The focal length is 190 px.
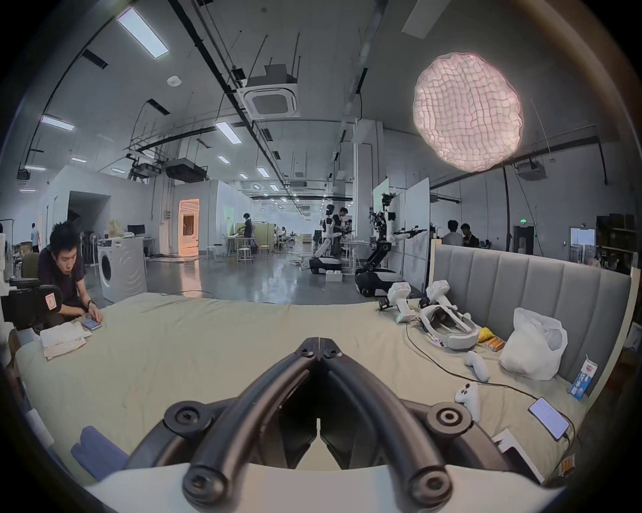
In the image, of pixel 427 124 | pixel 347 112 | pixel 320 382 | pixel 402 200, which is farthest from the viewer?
pixel 347 112

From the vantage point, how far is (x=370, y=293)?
2.607m

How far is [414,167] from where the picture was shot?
6188mm

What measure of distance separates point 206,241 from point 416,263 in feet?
22.100

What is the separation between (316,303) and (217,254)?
5.080 metres

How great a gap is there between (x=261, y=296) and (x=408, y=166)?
677.5cm

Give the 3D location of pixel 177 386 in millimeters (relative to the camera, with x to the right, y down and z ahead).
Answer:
(-373, 337, 317)

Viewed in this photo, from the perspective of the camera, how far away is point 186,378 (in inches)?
14.18

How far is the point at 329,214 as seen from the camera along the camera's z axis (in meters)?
4.121

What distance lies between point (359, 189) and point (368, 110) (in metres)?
2.615

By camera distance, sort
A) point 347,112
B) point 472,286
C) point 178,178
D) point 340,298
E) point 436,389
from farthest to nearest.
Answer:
1. point 178,178
2. point 347,112
3. point 340,298
4. point 472,286
5. point 436,389

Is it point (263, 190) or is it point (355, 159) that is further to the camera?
point (263, 190)

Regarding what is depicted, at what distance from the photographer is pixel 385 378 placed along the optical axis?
1.443ft

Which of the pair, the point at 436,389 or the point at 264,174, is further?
the point at 264,174

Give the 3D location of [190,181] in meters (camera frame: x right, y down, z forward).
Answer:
(-5.151, -2.942, 5.925)

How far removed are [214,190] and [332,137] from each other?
478.3cm

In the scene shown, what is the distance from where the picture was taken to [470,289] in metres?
0.727

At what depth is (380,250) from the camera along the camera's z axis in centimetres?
268.1

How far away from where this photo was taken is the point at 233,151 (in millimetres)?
5986

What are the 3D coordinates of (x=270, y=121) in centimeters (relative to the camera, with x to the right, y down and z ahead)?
(-174.8, -465.2, 528.3)

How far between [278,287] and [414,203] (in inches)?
106.81

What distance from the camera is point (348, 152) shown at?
6.311 metres

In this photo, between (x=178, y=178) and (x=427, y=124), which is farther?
(x=178, y=178)
